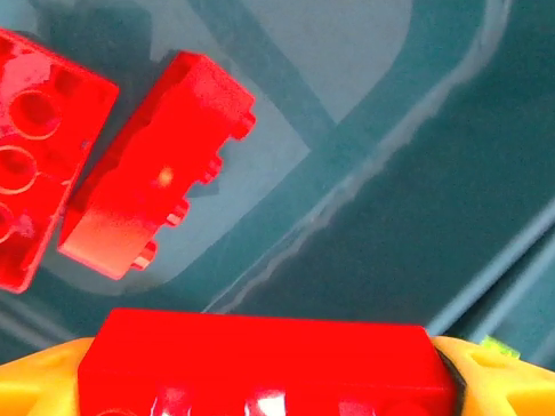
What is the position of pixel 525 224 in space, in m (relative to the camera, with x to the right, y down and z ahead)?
(0.072, 0.005, 0.132)

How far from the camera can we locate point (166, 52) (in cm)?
13.8

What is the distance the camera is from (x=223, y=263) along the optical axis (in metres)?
0.169

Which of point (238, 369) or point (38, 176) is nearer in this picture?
point (238, 369)

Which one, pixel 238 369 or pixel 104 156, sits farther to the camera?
pixel 104 156

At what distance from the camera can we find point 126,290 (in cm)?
15.9

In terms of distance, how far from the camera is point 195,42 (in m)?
0.140

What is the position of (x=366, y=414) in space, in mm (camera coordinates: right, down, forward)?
(14, 32, 70)

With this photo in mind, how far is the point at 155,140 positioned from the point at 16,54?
0.039 m

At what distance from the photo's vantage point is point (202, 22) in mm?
139

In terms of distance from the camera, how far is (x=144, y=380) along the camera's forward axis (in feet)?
0.222

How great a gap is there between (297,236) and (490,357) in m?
0.099

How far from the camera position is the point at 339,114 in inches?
6.59

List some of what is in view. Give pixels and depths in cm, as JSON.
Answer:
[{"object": "red brick", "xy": [263, 381], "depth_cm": 6.8}]

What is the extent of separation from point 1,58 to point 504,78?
6.54 inches

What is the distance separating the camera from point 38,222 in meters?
0.119

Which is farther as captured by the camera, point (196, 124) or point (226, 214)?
point (226, 214)

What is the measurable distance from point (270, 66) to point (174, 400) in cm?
11.5
